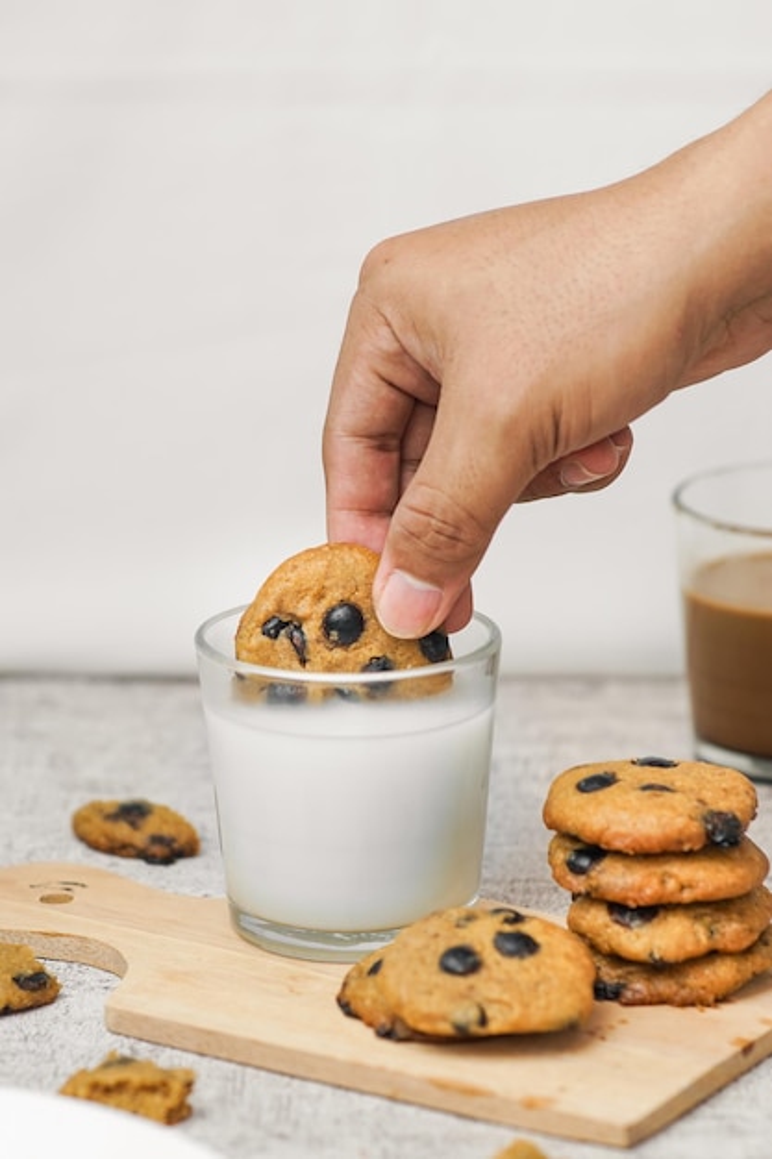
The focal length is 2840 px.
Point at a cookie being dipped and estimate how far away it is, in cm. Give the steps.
Position in the image: (332, 624)
Edge pixels: (254, 597), (447, 678)
Apparent size = √((447 − 254)² + (678 − 597)²) = 209 px
Physical size ≈ 5.6 cm
Distance = focal length × physical size ÷ apparent size = 2840 × 5.6 ÷ 209 = 76.1 cm
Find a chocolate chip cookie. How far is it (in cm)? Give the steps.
Position in the image: (473, 978)
Edge pixels: (339, 991), (593, 967)
Apparent size = √((593 − 339)² + (991 − 967)²) = 255 px
Physical size ≈ 6.2 cm
Distance = focal length × physical size ÷ apparent size = 2840 × 6.2 ÷ 255 = 69.1 cm
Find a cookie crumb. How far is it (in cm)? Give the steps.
Position in the image: (136, 1087)
Edge pixels: (69, 1078), (187, 1095)
Apparent size = √((187 − 69)² + (1095 − 1078)²) = 119 px
Physical size ≈ 2.8 cm
Distance = focal length × physical size ÷ apparent size = 2840 × 2.8 ÷ 119 = 66.8 cm
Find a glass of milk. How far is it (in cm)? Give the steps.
Position in the image: (348, 793)
Edge pixels: (278, 952), (474, 615)
Apparent size = √((474 − 278)² + (952 − 615)²) = 390 px
Physical size ≈ 10.4 cm
Distance = focal length × physical size ÷ apparent size = 2840 × 10.4 ÷ 390 = 75.7 cm
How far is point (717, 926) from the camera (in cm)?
71.1
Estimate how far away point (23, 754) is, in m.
0.966
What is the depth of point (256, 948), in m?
0.761
